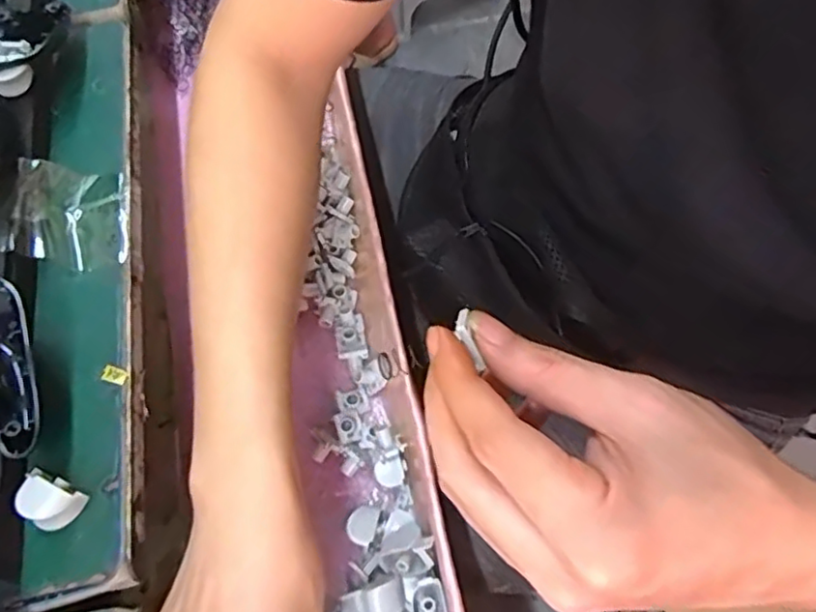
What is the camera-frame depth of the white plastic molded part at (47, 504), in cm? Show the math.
Edges: (20, 485), (76, 519)
Physical span parallel to the image plane: about 3.2 cm
Span in pixels = sqrt((76 - 20)^2 + (519 - 485)^2) = 66 px
Focal length: about 650 px
Distance = focal length * physical span / span in pixels = 650 * 3.2 / 66 = 31.5 cm
